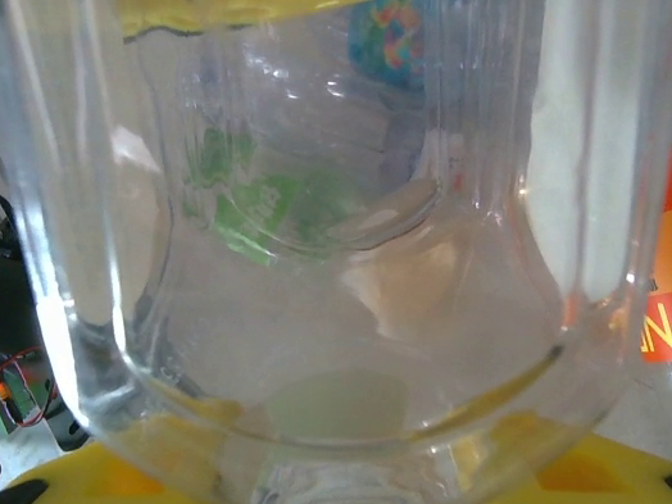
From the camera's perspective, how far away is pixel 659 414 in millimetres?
211

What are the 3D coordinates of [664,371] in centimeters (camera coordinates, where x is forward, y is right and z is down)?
(21.3, 14.1, 5.1)

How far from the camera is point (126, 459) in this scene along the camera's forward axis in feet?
0.234

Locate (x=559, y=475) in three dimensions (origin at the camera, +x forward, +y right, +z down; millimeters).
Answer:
(71, 32, 31)

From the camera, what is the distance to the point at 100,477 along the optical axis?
67 mm

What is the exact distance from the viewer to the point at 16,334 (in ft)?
1.063

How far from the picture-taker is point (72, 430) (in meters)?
0.331

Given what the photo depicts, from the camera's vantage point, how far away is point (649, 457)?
0.221 ft

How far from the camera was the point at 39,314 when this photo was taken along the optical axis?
1.100ft

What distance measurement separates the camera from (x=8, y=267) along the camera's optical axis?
0.323 meters

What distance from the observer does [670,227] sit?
17.4 cm

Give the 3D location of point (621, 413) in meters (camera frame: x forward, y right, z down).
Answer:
(0.216, 0.123, 0.070)
